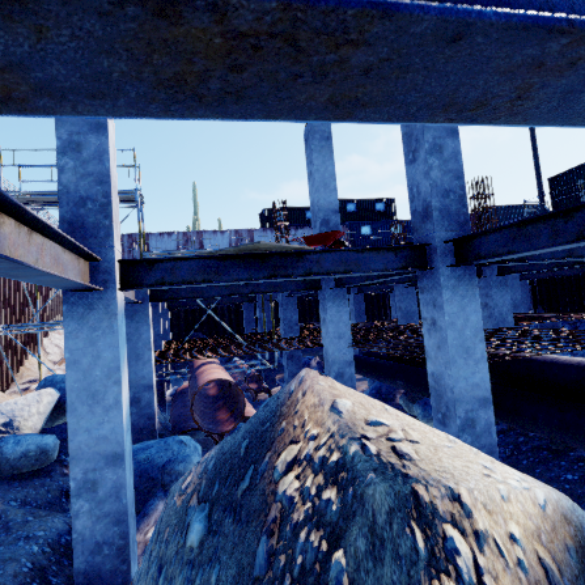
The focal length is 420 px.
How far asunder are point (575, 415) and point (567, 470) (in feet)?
5.80

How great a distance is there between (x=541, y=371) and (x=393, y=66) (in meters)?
8.20

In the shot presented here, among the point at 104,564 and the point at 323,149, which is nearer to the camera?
the point at 104,564

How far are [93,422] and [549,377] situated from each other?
7127 millimetres

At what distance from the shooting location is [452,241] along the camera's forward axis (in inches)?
239

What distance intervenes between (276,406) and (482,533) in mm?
1423

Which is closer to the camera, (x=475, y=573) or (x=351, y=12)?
(x=351, y=12)

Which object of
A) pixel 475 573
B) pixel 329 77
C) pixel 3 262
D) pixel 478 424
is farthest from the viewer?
pixel 478 424

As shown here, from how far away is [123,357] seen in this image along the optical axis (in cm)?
524

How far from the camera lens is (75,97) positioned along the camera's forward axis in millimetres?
679

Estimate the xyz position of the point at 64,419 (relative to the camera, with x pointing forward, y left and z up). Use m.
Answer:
(10.71, 5.87, -3.23)

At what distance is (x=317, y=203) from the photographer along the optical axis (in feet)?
36.1

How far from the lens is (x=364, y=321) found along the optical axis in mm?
21983

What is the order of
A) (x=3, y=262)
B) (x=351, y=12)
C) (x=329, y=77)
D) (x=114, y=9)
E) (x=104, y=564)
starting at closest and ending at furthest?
1. (x=114, y=9)
2. (x=351, y=12)
3. (x=329, y=77)
4. (x=3, y=262)
5. (x=104, y=564)

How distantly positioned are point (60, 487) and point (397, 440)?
24.2 ft

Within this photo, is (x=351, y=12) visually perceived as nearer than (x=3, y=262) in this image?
Yes

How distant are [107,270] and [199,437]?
890 centimetres

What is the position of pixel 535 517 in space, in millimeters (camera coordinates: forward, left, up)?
(2107, -1162, -1072)

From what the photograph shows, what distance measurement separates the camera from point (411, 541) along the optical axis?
1903mm

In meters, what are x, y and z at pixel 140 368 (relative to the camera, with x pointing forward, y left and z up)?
(9.69, 3.54, -1.74)

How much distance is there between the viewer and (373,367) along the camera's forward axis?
13307mm

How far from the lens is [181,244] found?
31.6 m

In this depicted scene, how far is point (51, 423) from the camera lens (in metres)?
10.7
